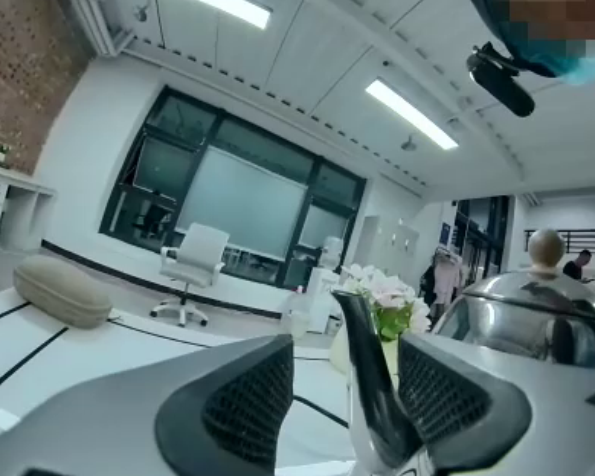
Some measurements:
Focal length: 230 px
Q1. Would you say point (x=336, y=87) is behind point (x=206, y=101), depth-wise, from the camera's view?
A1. no

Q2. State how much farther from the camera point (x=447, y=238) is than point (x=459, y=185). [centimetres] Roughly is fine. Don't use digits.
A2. one hundred thirteen centimetres

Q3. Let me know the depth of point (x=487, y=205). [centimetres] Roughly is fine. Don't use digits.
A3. four hundred ninety-two centimetres

